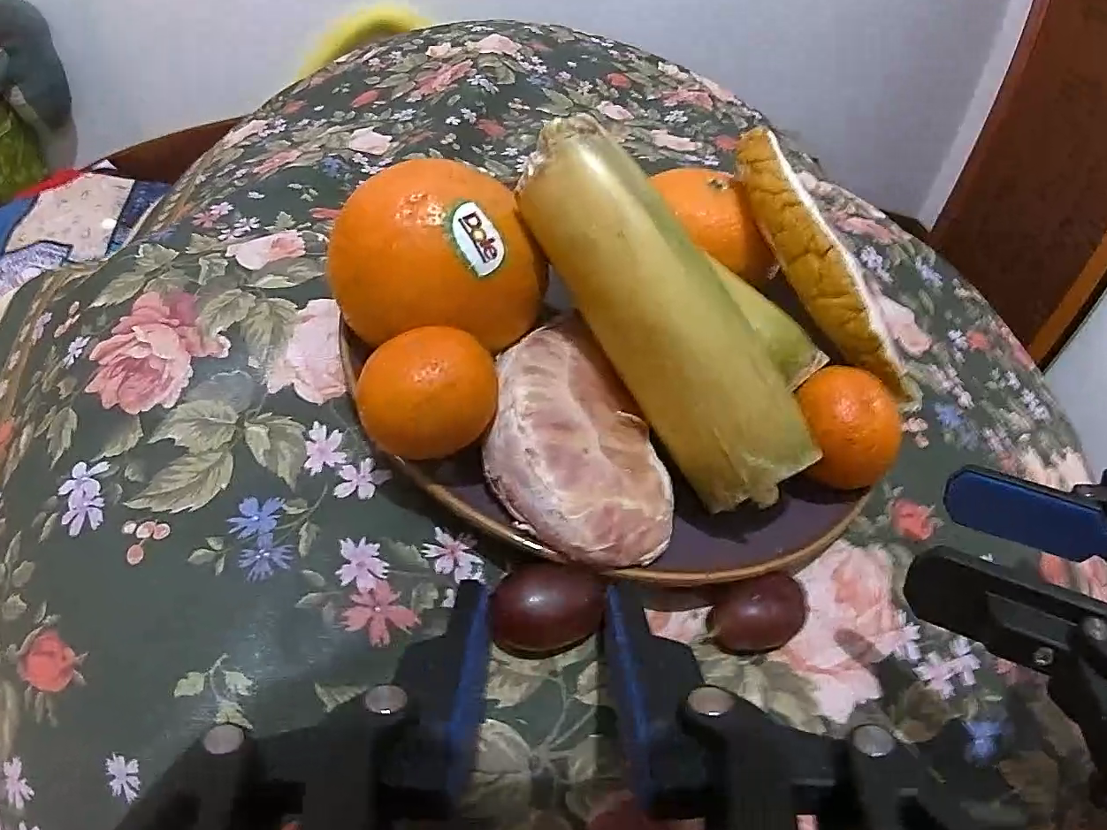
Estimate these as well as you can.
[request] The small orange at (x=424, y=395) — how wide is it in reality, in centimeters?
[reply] Around 3.3 centimeters
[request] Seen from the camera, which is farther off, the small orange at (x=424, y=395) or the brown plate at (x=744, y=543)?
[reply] The brown plate
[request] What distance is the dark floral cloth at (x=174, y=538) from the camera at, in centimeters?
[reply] Around 11.5 centimeters
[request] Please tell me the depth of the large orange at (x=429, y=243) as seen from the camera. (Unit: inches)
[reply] Around 4.9 inches
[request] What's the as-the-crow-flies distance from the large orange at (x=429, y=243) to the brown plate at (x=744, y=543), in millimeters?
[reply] Around 112 millimeters
